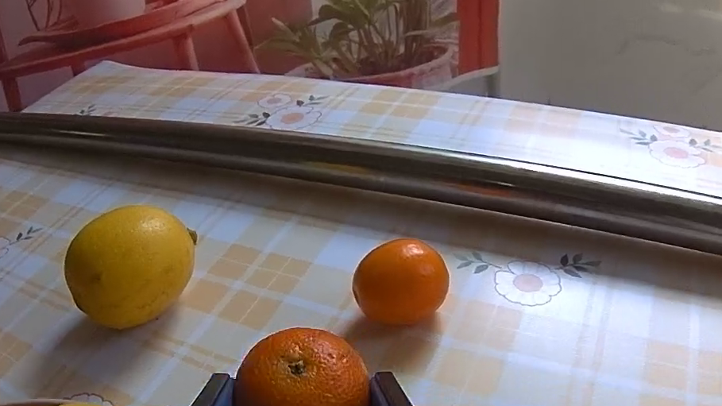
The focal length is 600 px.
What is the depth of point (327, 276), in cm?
28.5
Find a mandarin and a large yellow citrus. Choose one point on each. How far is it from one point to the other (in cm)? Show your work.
Mandarin: at (300, 397), depth ≈ 13.3 cm
Large yellow citrus: at (129, 264), depth ≈ 24.8 cm
Gap in the image plane ≈ 7.9 cm
Depth gap = 24.8 − 13.3 = 11.5 cm
Distance = √(gap in the image plane² + depth gap²) = √(7.9² + 11.5²) = 14.0 cm
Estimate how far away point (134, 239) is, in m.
0.25
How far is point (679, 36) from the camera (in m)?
1.06
